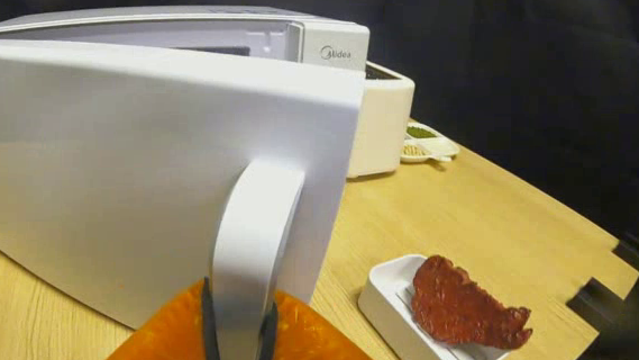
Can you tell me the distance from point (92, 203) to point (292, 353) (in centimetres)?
12.5

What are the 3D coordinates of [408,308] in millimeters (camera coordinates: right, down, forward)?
(82, 128, 297)

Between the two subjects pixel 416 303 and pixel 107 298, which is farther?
pixel 416 303

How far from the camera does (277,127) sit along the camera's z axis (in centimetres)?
11.8

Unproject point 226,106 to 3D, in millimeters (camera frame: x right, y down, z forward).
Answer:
(-30, -27, 115)

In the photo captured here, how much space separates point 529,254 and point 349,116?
1.348 ft

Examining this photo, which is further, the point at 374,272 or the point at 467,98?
the point at 467,98

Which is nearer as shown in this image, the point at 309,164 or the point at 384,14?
the point at 309,164

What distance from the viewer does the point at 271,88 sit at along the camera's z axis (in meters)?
0.111

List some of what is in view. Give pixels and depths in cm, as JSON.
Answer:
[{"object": "white vertical handle", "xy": [255, 246], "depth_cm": 10.7}, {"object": "small dish", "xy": [431, 143], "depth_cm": 64.6}, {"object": "white microwave", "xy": [224, 38], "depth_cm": 29.4}, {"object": "white rectangular tray", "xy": [392, 308], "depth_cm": 27.0}, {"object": "cream-coloured appliance", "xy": [383, 116], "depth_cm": 47.5}, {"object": "microwave door", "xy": [111, 168], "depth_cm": 13.7}]

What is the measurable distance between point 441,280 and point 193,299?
223 mm

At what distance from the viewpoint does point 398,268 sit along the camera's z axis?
314 millimetres

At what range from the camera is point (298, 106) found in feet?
0.372

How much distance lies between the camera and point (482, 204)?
504mm

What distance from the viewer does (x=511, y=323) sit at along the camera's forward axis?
0.724 ft

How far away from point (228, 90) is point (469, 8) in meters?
1.061

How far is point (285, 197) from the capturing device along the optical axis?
0.114 meters

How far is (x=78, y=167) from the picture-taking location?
0.141 m
